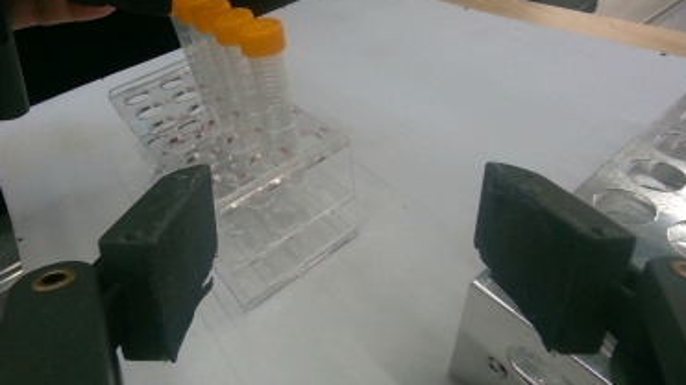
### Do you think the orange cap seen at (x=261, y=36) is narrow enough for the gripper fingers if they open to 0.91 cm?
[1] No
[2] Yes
1

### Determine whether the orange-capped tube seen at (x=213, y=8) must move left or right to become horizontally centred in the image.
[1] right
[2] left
1

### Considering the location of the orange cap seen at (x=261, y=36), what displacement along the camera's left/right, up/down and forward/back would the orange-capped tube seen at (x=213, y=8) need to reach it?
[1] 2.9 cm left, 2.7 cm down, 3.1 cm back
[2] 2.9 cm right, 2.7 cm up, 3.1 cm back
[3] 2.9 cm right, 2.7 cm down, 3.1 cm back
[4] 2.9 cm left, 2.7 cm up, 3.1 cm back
3

